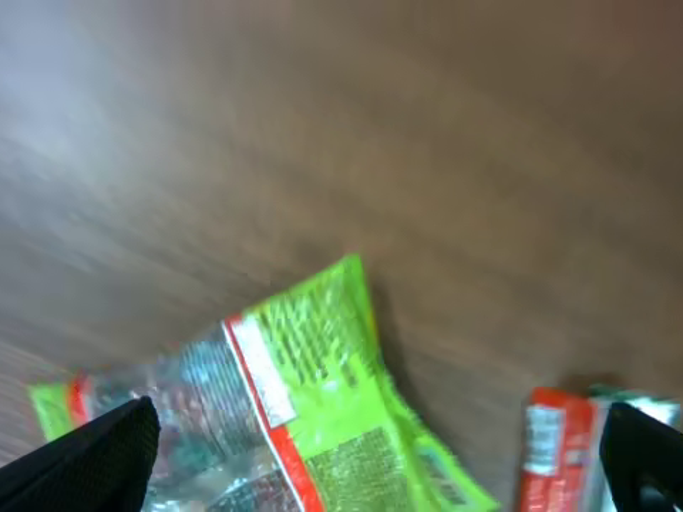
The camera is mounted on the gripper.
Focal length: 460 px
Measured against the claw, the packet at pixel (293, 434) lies left.
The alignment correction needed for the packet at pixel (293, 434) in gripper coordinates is 39 mm to the left and 88 mm down.
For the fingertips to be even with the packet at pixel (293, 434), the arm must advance 82 mm.
